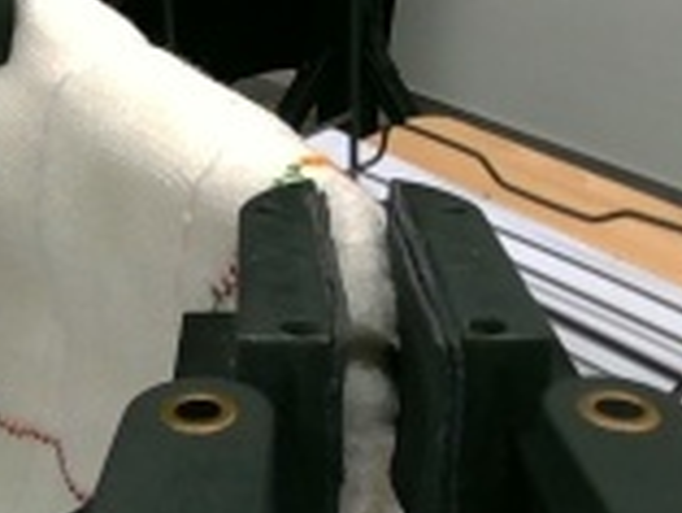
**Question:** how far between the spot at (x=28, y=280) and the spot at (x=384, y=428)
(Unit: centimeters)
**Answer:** About 10.9 cm apart.

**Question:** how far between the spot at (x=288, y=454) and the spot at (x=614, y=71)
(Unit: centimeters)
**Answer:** About 159.6 cm apart.

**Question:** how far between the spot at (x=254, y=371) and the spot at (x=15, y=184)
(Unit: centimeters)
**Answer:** About 12.0 cm apart.

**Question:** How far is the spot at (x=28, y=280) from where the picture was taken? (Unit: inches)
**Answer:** 7.3 in or so.

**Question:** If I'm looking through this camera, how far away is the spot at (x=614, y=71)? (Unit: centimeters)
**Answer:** Roughly 157.4 cm.

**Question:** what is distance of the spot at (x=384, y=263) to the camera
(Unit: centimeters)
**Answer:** Estimated at 10.7 cm.

